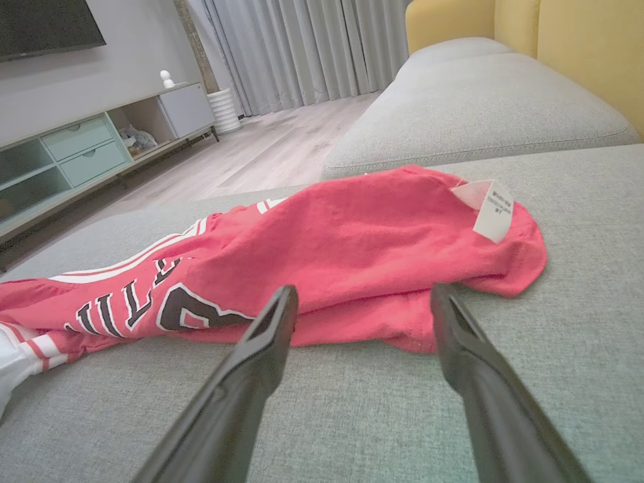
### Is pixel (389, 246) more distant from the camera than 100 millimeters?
yep

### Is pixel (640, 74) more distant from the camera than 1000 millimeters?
nope

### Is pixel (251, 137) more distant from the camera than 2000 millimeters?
yep

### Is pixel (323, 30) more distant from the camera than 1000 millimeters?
yep

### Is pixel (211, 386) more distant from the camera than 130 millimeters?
nope

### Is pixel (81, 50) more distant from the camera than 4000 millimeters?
nope

